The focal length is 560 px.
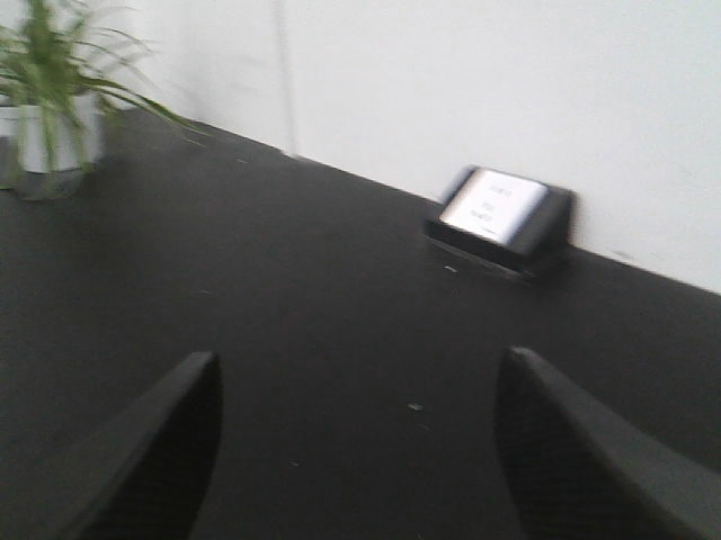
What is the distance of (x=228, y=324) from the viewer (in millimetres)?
555

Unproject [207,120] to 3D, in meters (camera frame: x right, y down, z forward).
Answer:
(-0.363, -0.300, 1.279)

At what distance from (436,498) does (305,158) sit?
0.747 m

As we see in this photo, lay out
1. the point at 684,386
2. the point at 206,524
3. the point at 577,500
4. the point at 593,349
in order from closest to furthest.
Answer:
the point at 577,500, the point at 206,524, the point at 684,386, the point at 593,349

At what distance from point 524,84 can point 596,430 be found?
0.576 meters

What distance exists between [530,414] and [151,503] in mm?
66

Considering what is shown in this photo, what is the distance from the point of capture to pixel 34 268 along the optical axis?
70.1 centimetres

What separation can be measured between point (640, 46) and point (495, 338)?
0.292 m

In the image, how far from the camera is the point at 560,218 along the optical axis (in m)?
0.600

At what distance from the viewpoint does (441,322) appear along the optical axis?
52.6cm

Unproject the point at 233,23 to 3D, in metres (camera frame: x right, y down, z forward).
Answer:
(-0.247, -0.429, 1.045)

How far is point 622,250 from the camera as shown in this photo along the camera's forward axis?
0.590 meters

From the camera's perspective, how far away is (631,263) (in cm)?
58.7

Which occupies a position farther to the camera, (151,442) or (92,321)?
(92,321)

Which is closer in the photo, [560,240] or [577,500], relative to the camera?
[577,500]

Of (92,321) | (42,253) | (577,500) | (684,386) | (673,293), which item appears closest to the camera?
(577,500)

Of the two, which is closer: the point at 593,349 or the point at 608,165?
the point at 593,349

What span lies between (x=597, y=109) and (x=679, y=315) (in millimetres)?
212

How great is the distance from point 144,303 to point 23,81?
2.025 feet

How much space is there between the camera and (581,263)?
59.8 centimetres

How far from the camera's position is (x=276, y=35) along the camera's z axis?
949 mm

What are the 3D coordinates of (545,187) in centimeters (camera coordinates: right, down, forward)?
(20.1, -7.0, 61.7)

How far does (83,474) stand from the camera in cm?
7.5
